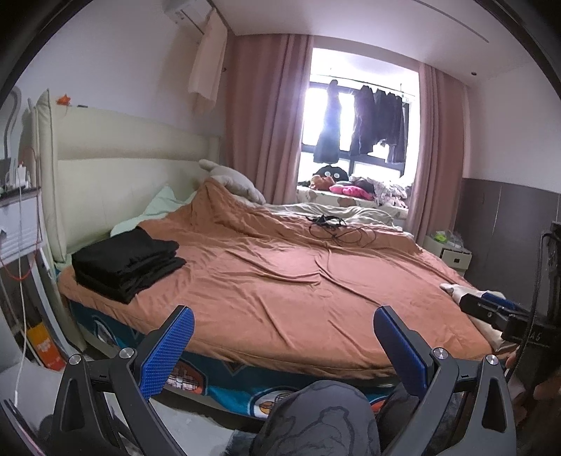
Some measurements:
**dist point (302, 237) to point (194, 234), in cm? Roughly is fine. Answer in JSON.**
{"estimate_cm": 55}

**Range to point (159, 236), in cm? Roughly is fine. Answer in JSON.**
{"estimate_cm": 86}

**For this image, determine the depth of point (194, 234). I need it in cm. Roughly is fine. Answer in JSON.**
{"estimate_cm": 96}

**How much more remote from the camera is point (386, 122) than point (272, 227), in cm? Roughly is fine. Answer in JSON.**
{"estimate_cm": 73}

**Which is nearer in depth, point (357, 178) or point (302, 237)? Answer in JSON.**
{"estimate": "point (302, 237)"}

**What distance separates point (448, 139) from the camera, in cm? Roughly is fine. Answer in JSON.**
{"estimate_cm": 149}

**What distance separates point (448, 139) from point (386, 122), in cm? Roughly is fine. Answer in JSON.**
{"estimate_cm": 73}

